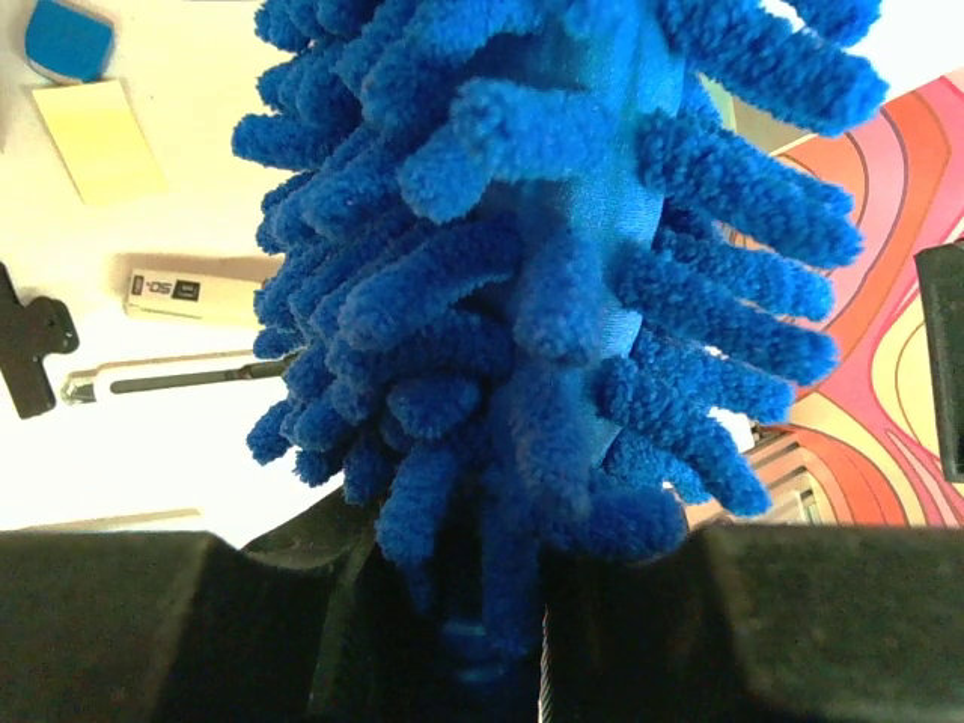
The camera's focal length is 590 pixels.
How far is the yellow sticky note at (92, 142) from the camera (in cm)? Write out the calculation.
Real span ≈ 5.2 cm
Edges: (62, 157), (136, 123)
Span in the image = √((136 - 62)² + (157 - 123)²) = 81 px
Distance = focal length × real span / span in the image = 590 × 5.2 / 81 = 37.9 cm
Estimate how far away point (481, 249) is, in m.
0.068
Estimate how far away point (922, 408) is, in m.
0.576
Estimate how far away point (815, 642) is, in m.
0.030
